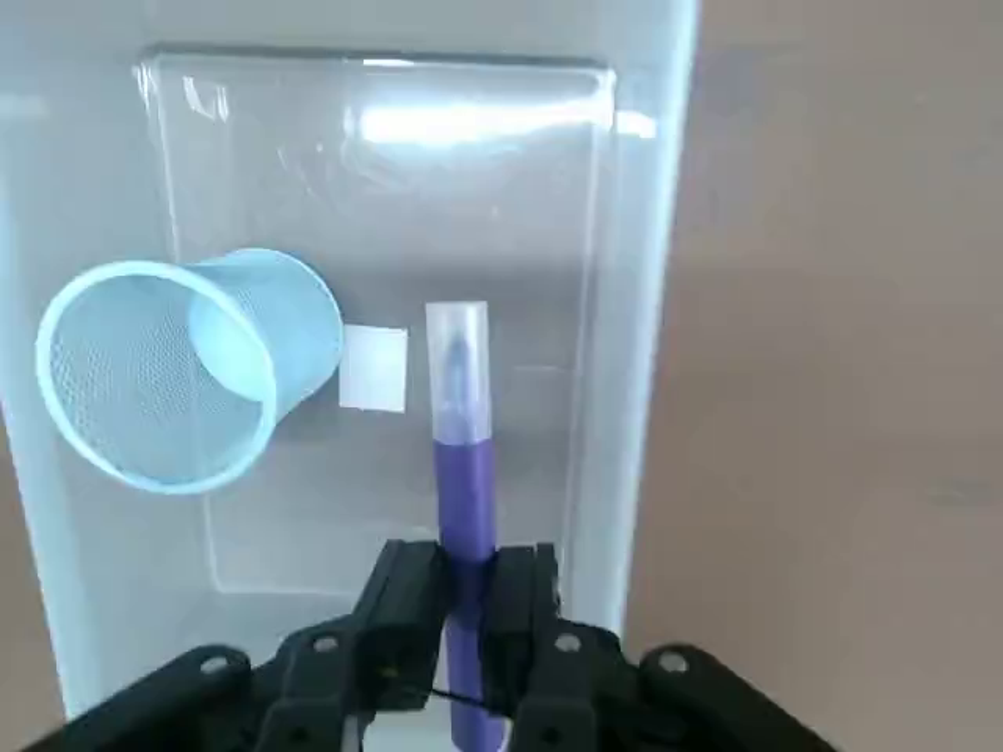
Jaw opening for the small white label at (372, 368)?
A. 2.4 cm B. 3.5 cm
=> B
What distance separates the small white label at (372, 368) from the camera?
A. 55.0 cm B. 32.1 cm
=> B
